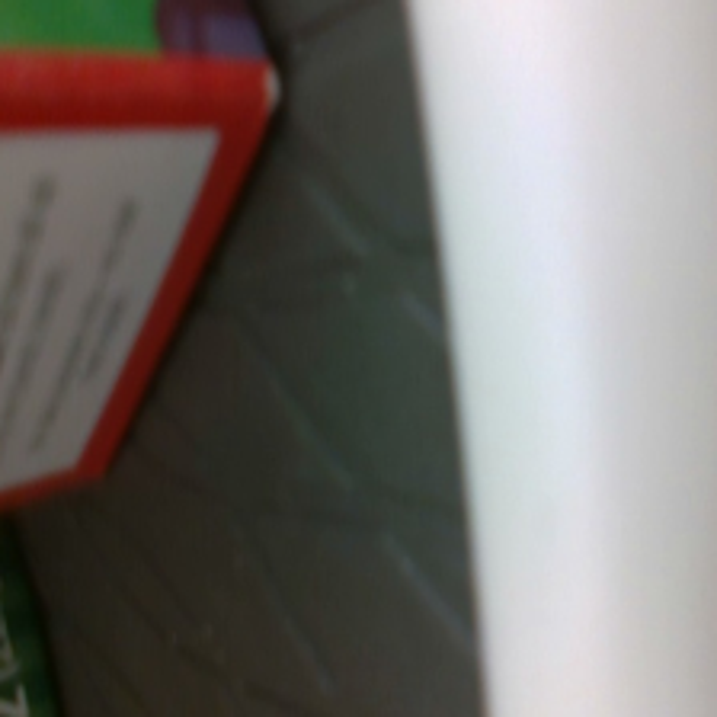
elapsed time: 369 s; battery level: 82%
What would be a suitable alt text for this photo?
Blurry view of a red-edged box on a dark, lined surface next to a white area.
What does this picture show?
A blurry close-up shows part of a red-edged box with a pale printed panel on a dark, lined surface, beside a large white area.
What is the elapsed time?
369 s
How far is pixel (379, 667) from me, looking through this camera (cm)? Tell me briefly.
Pixel (379, 667) sits about 4.9 cm away.
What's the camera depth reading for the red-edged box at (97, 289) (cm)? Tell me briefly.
5.1 cm.
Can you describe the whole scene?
On the left, a box-like item with red edges and a pale panel of blurry print sits on a dark grey surface marked with lines. A bit of green and purple shows at the top left, and a green item with pale markings peeks in at the bottom left. A smooth white area fills the right side.
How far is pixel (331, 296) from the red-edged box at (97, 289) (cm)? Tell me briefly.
I'd say 1.5 cm.
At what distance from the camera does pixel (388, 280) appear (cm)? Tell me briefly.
4.5 cm, roughly.
